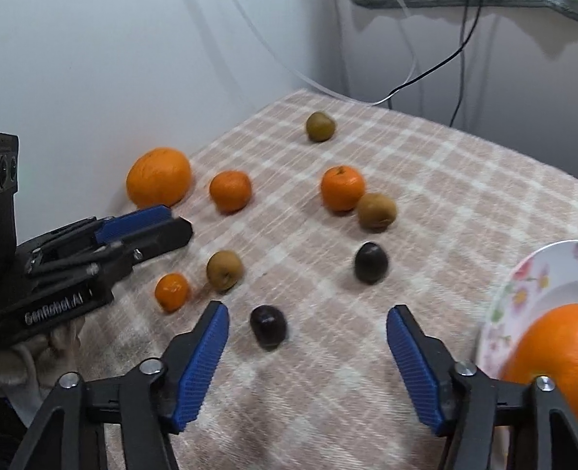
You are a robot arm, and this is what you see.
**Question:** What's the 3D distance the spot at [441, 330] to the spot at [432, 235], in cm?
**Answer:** around 7.5 centimetres

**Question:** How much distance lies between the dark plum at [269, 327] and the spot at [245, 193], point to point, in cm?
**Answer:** around 13.2 centimetres

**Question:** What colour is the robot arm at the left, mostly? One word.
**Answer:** Black

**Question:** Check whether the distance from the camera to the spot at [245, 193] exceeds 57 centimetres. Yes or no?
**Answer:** no

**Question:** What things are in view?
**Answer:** Orange, brown and black round fruit-like objects, a checked cloth, a floral-rimmed plate, cables and black robot grippers are in view.

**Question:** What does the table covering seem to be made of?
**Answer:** Woven fabric, or something printed like it

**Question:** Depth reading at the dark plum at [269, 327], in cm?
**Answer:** around 16.5 centimetres

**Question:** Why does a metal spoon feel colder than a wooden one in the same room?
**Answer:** Metal conducts heat away from your hand faster than wood does.

